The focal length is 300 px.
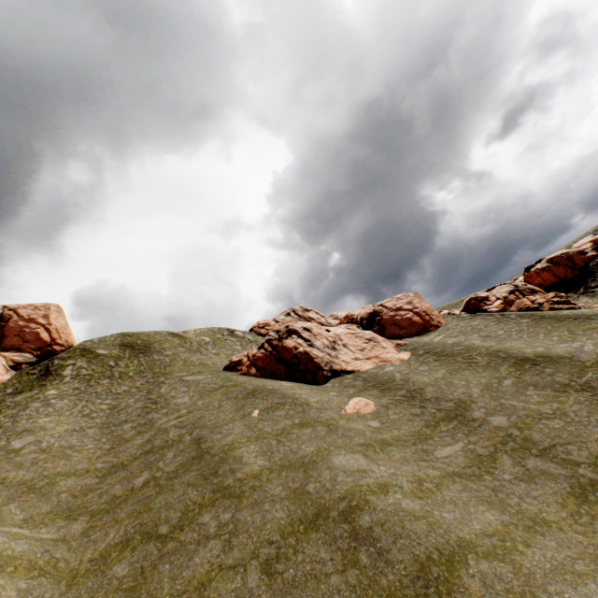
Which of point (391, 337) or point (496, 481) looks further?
point (391, 337)

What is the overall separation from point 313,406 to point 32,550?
14736mm

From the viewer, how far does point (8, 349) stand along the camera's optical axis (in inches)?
1423

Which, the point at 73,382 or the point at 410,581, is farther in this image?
the point at 73,382

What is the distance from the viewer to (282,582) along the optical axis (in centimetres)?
923

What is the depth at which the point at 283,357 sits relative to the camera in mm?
29547

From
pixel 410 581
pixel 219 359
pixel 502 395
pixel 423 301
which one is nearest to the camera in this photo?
pixel 410 581

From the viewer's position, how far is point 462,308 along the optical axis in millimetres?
40188

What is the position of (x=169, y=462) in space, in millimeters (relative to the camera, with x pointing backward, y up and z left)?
(-16375, -8929, 7087)

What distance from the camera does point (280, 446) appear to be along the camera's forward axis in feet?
52.4

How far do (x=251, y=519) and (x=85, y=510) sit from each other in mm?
8738

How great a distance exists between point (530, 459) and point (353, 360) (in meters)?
16.9

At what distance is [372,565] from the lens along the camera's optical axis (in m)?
9.20

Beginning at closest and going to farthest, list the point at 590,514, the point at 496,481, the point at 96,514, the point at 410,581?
the point at 410,581
the point at 590,514
the point at 496,481
the point at 96,514

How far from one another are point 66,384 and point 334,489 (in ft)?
101

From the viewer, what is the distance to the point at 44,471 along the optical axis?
16.9 m

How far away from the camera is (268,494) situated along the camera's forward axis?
1261 centimetres

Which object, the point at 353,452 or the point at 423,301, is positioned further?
the point at 423,301

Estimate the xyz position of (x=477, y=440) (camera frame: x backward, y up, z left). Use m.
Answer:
(-15.04, -7.12, -9.00)

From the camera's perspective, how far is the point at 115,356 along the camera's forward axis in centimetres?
3572

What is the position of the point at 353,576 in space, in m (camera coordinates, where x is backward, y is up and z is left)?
(-9.02, -8.39, -1.65)

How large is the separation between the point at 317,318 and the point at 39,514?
152 feet

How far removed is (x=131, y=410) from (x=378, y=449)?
2070cm
